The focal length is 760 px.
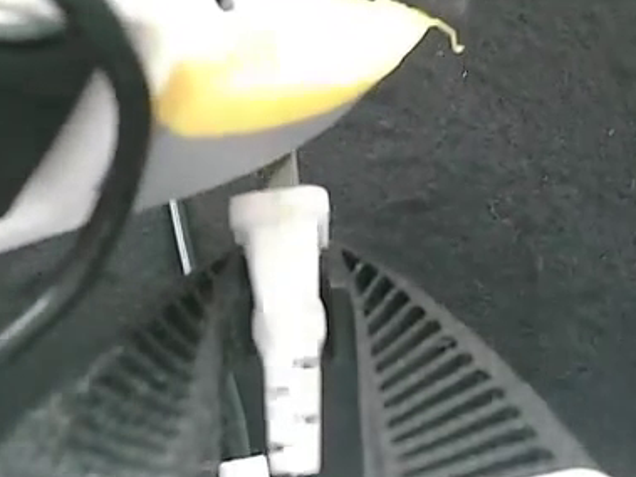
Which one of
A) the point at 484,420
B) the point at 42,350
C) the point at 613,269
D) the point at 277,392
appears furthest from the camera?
the point at 613,269

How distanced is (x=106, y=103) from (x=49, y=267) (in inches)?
5.50

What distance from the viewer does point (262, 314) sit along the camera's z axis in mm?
120

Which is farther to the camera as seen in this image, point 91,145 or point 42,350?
point 42,350

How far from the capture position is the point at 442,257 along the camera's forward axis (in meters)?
0.221

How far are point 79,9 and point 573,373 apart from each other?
186mm

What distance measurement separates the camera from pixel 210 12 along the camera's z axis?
79mm

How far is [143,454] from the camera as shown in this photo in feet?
0.287

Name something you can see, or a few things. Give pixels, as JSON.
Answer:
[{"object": "white wire connector", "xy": [282, 328]}]

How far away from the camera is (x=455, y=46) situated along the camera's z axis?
24.2 centimetres

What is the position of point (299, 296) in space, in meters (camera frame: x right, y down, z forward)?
(-0.003, 0.009, 0.120)

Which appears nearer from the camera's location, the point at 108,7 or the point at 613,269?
the point at 108,7

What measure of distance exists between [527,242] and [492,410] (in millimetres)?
141

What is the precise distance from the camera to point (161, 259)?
209mm

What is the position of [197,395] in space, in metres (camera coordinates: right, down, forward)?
(-0.015, 0.019, 0.097)

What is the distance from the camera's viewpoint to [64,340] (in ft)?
0.656

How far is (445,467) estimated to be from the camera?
86 millimetres

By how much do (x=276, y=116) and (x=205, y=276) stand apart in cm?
3.8
